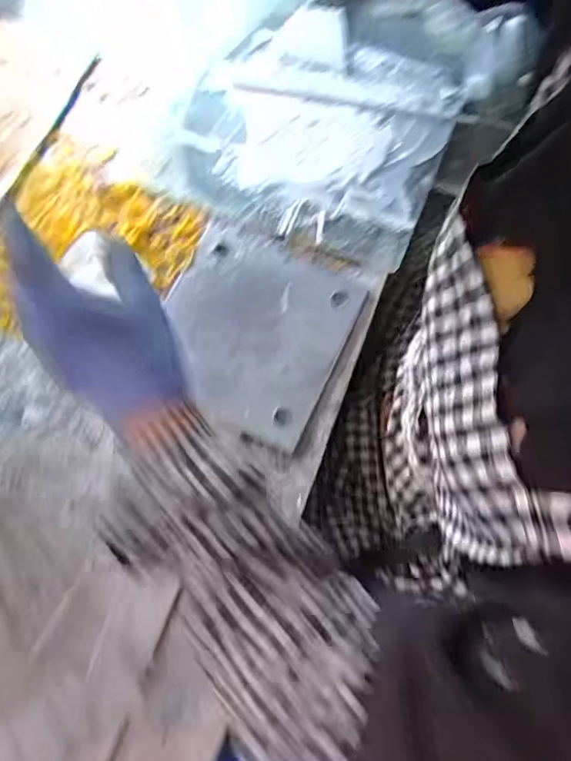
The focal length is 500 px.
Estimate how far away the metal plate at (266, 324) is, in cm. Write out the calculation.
Edges: (290, 250), (211, 415)
Real span ≈ 18.9 cm
Span in pixels = √((290 - 211)² + (415 - 250)²) = 183 px
Distance from the camera = focal length · real span / span in pixels = 500 · 18.9 / 183 = 51.6 cm
